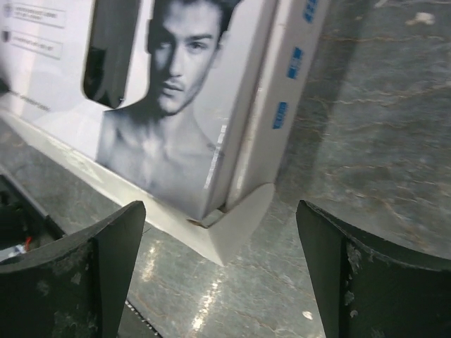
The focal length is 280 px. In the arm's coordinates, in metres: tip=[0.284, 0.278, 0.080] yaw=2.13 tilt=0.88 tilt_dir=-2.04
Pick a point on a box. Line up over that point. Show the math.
Box: at (240, 98)
Where the gripper would land: (220, 208)
Error right in the image: about 0.015 m
Error up in the image: about 0.056 m
Image right, in the arm's axes = (cos(yaw), sin(yaw)) = (cos(2.13), sin(2.13)) = (-0.531, 0.848)
Image up, in the arm's axes = (-sin(yaw), cos(yaw)) = (-0.848, -0.531)
Move = error right * image right + error up * image up = 0.015 * (-0.531, 0.848) + 0.056 * (-0.848, -0.531) = (-0.055, -0.017) m
Goal = tip + move = (0.284, 0.278) + (-0.055, -0.017) = (0.229, 0.261) m
Distance to move = sqrt((-0.055)^2 + (-0.017)^2) = 0.058 m
Already lined up (within 0.02 m)? 0.058 >= 0.02, so no
